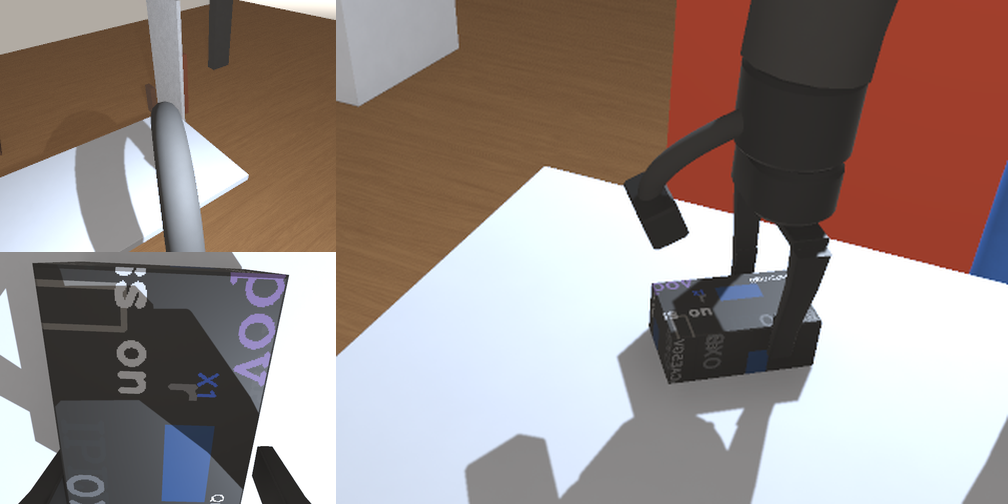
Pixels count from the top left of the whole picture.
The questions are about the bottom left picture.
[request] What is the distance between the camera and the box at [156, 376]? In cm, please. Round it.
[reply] 7 cm, roughly.
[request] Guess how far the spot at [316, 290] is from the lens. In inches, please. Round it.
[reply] Approximately 4 in.
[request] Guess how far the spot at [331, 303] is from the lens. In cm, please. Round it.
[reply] 10 cm.
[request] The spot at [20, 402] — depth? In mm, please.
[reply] Approximately 113 mm.
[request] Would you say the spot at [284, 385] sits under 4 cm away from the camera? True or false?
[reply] False.
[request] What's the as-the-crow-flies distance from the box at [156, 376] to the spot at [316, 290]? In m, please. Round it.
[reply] 0.07 m or so.
